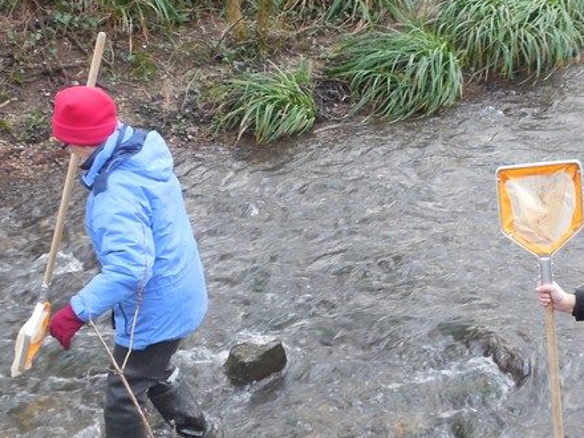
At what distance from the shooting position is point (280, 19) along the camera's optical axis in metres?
8.82

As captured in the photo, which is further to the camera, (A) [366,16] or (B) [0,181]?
(A) [366,16]

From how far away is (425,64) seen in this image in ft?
26.3

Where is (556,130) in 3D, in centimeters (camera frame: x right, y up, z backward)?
(221, 74, -760)

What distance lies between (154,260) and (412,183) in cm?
352

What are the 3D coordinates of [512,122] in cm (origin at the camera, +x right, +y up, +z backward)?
(190, 83, -786)

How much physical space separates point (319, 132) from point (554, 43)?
8.53 ft

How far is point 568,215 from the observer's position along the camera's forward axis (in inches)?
130

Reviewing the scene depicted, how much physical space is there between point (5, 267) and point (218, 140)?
87.3 inches

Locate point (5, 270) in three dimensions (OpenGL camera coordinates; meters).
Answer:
(-1.82, -0.33, -6.04)

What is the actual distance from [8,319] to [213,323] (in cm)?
121

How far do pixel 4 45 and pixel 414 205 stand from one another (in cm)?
383

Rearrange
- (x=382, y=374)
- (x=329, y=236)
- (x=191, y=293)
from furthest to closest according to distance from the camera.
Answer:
(x=329, y=236)
(x=382, y=374)
(x=191, y=293)

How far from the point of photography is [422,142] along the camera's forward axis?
24.8ft

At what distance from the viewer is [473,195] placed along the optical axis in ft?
21.7

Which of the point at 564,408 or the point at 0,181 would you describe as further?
the point at 0,181

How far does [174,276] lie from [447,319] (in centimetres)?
195

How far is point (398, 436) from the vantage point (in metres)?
4.28

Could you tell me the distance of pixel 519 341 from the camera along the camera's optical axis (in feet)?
15.9

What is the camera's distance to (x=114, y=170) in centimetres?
360

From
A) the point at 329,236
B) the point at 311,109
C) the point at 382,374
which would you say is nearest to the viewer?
the point at 382,374

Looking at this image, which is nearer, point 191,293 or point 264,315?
point 191,293

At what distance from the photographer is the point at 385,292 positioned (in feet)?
18.0
